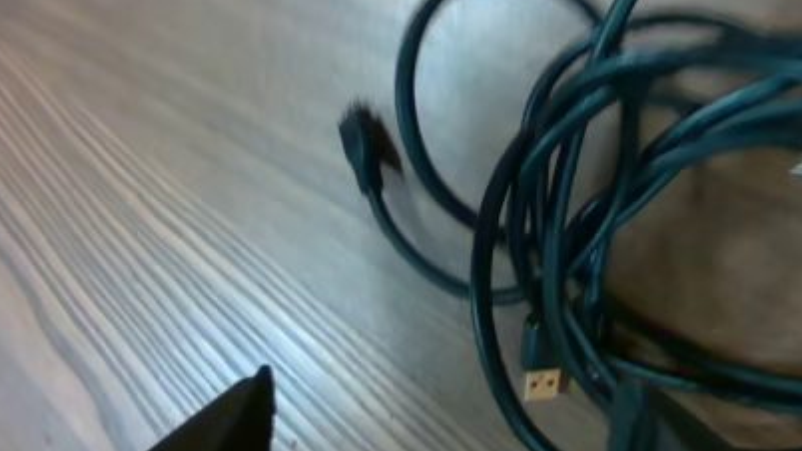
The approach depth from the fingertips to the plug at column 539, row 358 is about 9.8 centimeters.
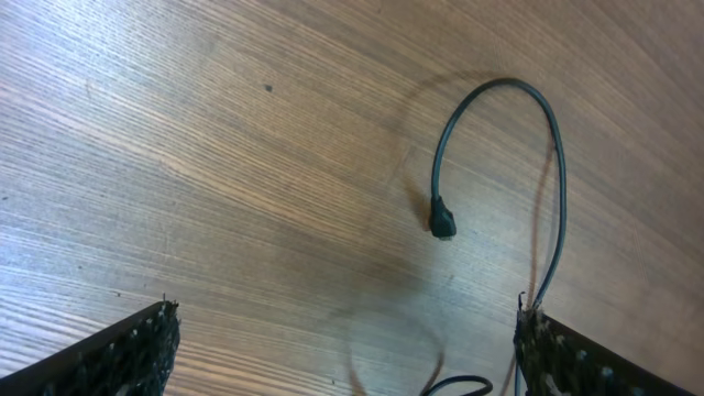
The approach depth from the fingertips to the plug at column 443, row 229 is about 20.5 centimeters.
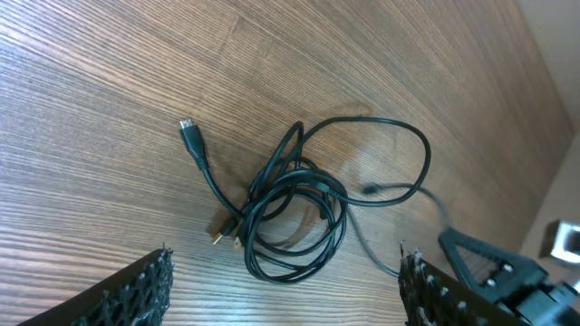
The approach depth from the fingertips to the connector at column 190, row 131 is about 16.6 centimeters.
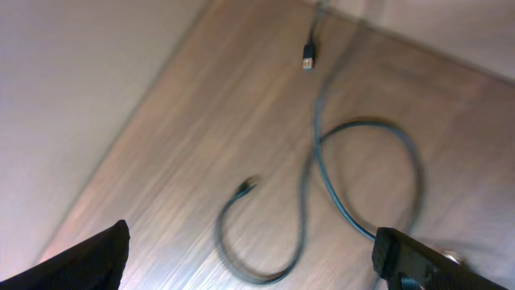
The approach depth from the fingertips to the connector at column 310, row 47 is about 29.3 centimeters.
